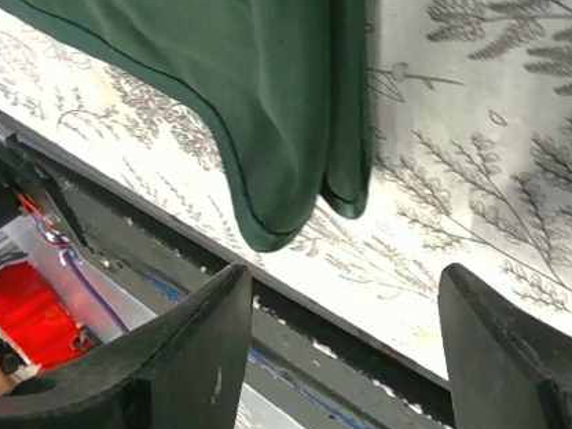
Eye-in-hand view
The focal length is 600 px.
Estimate the camera's range to the spot at pixel (215, 294). A rough figure will do. Use a full sentence.
The range from the camera to the spot at pixel (215, 294) is 12 cm.
How far does the spot at pixel (473, 65) sit from the spot at pixel (19, 286)? A rough figure will do. Use a full sentence.
The vector from the spot at pixel (19, 286) to the spot at pixel (473, 65) has a length of 90 cm.
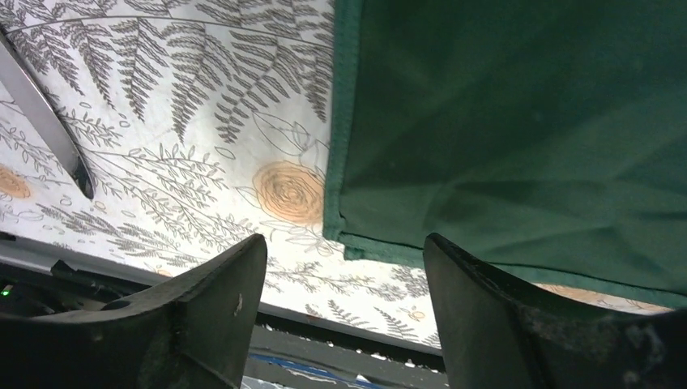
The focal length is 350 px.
Estimate the camera's range to the spot at pixel (310, 19). A rough figure will do. Use a full sentence.
The range from the camera to the spot at pixel (310, 19) is 11 cm.
How far does the spot at pixel (87, 27) sit from the spot at pixel (428, 242)? A rough figure will do. Use a full sentence.
The vector from the spot at pixel (428, 242) to the spot at pixel (87, 27) has a length of 15 cm.
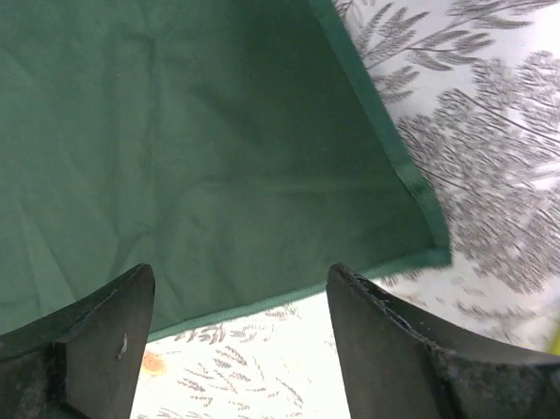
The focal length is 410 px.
Estimate the camera's range to the spot at pixel (24, 280). A rough figure will do. Use a full sentence.
The range from the camera to the spot at pixel (24, 280) is 31 cm.
How far does the spot at pixel (468, 325) sit from the spot at pixel (365, 342)? A rough figure will do. Use a full sentence.
The vector from the spot at pixel (365, 342) to the spot at pixel (468, 325) has a length of 14 cm.
